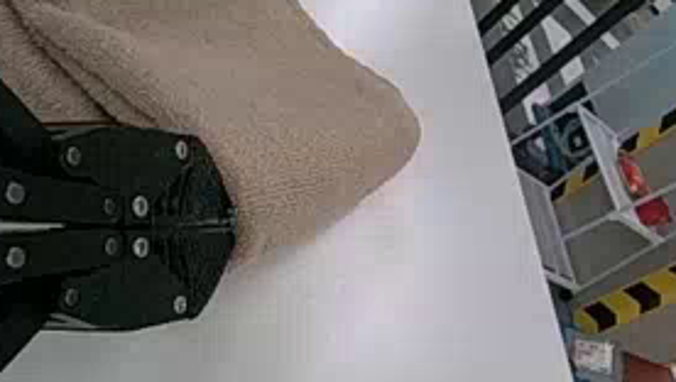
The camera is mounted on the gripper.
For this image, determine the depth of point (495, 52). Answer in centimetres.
233.8 cm

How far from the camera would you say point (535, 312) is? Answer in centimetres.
40.9 cm

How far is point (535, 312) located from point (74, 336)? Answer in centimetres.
32.7 cm

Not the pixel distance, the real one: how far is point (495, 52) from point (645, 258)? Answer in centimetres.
109.2 cm

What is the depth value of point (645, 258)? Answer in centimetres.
187.2 cm

